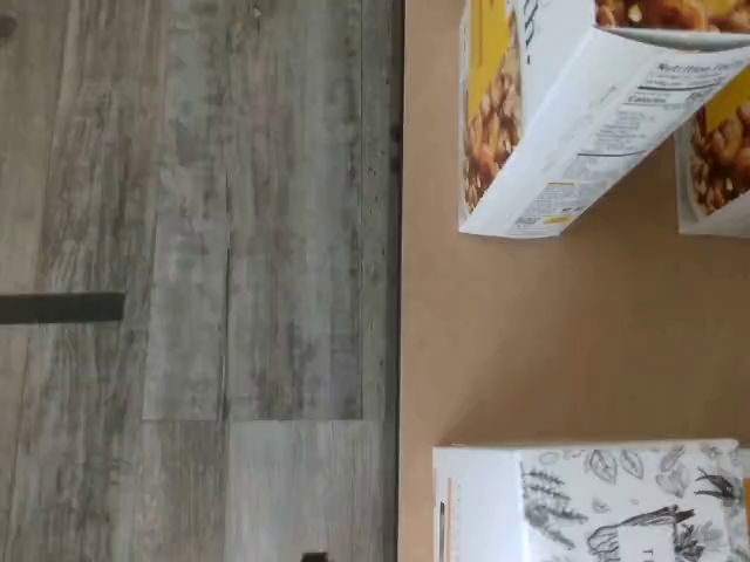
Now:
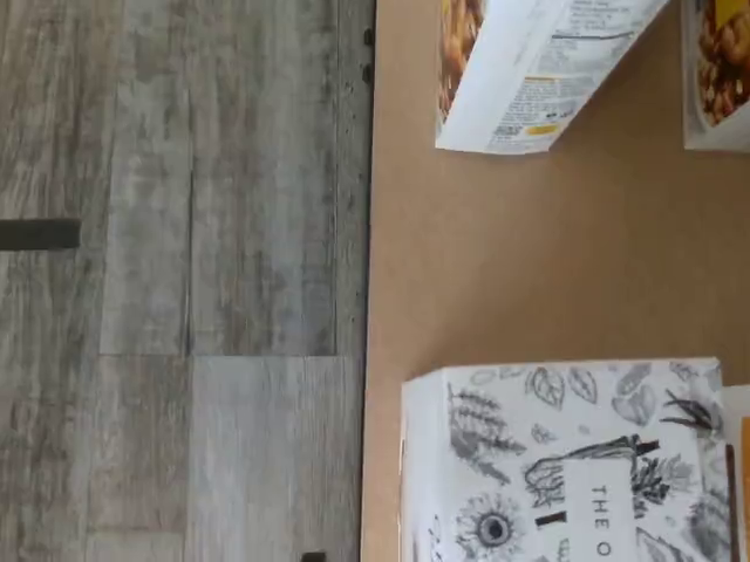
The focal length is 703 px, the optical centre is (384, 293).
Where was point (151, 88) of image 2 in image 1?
[191, 172]
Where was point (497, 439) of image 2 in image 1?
[563, 510]
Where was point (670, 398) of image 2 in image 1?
[702, 474]
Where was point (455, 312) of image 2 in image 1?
[479, 381]
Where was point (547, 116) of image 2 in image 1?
[563, 210]
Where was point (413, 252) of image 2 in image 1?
[440, 326]
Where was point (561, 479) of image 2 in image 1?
[617, 543]
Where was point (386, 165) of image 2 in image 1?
[414, 248]
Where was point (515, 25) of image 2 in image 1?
[545, 145]
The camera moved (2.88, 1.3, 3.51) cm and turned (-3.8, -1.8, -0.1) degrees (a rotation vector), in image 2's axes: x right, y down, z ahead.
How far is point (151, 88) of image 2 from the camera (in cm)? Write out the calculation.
In image 1: (191, 172)
Lens distortion: small
Without the rotation = (191, 172) rotated by (3.8, 1.8, 0.1) degrees = (212, 124)
Shift in x = 212 - 151 = 61 px
Pixels from centre = 212 - 384 = -172 px
Depth = (focal length * move right - pixels from centre * move ahead) / shift = (703 * 2.88 - (-172) * 3.51) / 61 = (2024.64 - (-603.72)) / 61 = 2628.36 / 61 = 43.1 cm
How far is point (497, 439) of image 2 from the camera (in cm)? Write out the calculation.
In image 1: (563, 510)
Lens distortion: small
Without the rotation = (563, 510) rotated by (3.8, 1.8, 0.1) degrees = (583, 462)
Shift in x = 583 - 497 = 86 px
Pixels from centre = 583 - 384 = 199 px
Depth = (focal length * move right - pixels from centre * move ahead) / shift = (703 * 2.88 - 199 * 3.51) / 86 = (2024.64 - 698.49) / 86 = 1326.15 / 86 = 15.4 cm
